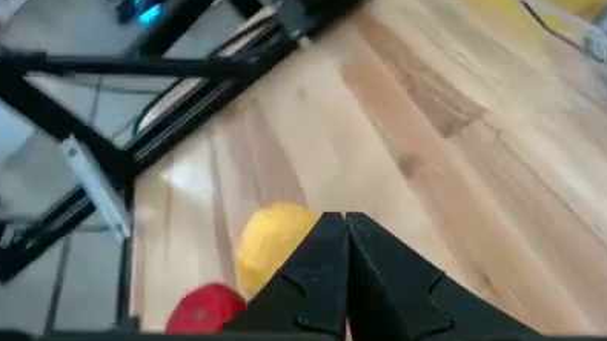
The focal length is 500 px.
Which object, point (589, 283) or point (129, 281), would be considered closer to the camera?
point (589, 283)

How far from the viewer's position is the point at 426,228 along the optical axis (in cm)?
36.9

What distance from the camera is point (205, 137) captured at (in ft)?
2.13

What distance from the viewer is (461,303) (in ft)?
0.22

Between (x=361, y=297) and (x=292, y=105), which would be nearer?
(x=361, y=297)

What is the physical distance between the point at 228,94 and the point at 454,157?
359mm

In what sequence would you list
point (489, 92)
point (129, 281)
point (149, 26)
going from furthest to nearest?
1. point (149, 26)
2. point (129, 281)
3. point (489, 92)

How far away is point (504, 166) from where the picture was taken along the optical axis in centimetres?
35.8

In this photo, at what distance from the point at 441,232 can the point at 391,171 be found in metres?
0.08

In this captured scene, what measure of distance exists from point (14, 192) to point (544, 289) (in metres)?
3.88

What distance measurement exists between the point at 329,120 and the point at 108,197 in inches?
12.23

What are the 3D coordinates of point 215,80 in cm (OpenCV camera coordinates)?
(-11.9, -12.2, 67.2)

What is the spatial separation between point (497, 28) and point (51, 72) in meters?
0.49

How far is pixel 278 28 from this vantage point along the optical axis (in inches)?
25.97

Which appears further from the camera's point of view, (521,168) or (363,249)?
(521,168)

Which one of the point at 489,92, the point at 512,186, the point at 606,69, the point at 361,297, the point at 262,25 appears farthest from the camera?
the point at 262,25

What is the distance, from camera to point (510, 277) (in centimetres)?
31.2

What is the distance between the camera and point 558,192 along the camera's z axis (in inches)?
12.73

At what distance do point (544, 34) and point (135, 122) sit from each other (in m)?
0.60

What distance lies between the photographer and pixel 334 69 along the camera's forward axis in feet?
1.83

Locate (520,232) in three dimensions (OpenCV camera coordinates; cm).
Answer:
(13.9, 4.0, 32.5)

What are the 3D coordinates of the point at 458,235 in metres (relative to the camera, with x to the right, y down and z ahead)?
(0.107, 0.045, 0.350)

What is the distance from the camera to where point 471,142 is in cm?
38.9
